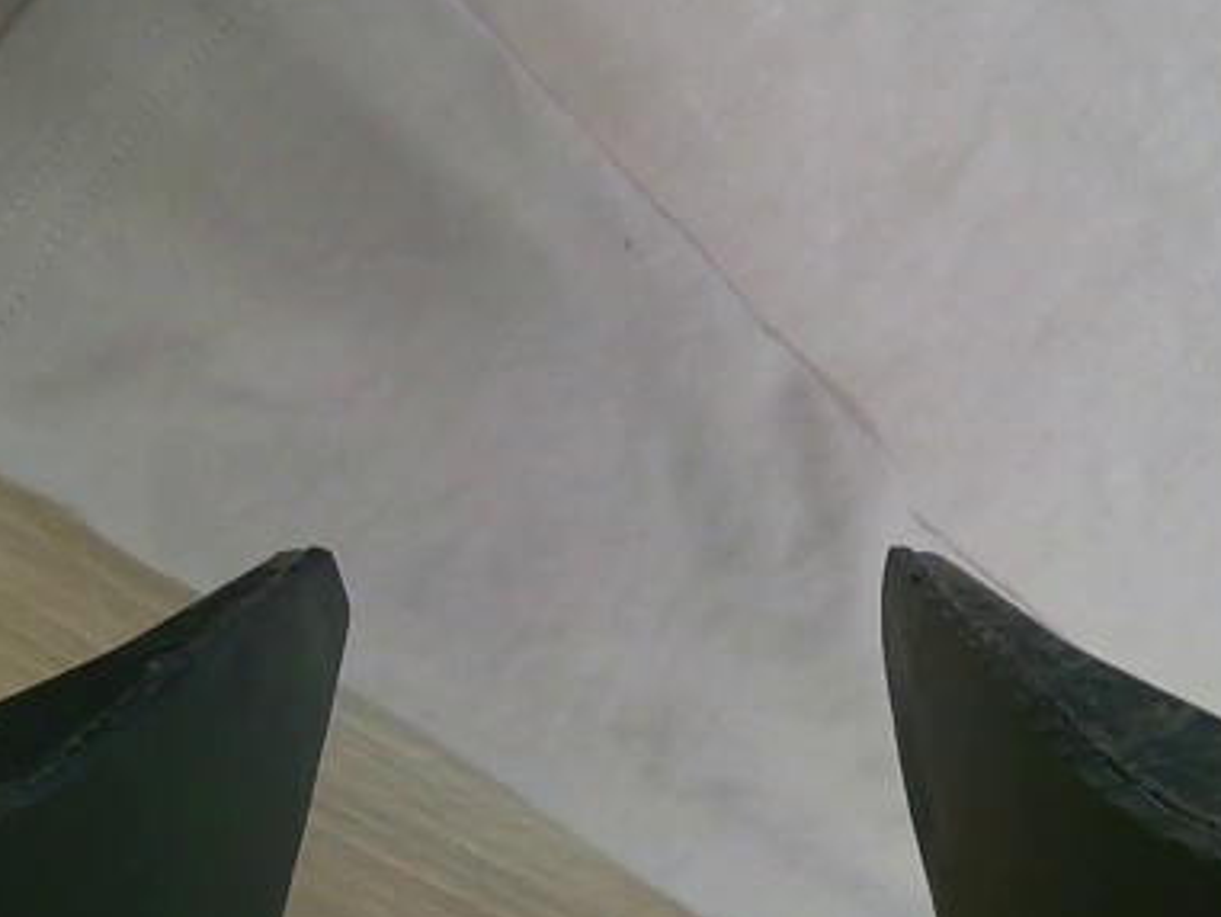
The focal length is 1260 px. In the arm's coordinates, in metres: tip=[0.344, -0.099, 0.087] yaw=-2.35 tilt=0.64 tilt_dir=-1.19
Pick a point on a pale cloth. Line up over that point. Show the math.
Pale cloth: at (1094, 94)
Where the gripper would land: (506, 414)
Error right in the image ≈ 0.109 m
Error up in the image ≈ 0.051 m
Image right, in the arm's axes = (cos(yaw), sin(yaw)) = (cos(-2.35), sin(-2.35)) = (-0.703, -0.711)
Image up, in the arm's axes = (-sin(yaw), cos(yaw)) = (0.711, -0.703)
Move = error right × image right + error up × image up = 0.109 × (-0.703, -0.711) + 0.051 × (0.711, -0.703) = (-0.040, -0.113) m
New position = tip + move = (0.344, -0.099) + (-0.040, -0.113) = (0.304, -0.212) m
Distance to move = √((-0.040)² + (-0.113)²) = 0.120 m
Already lined up (within 0.02 m)? 0.120 ≥ 0.02, so no
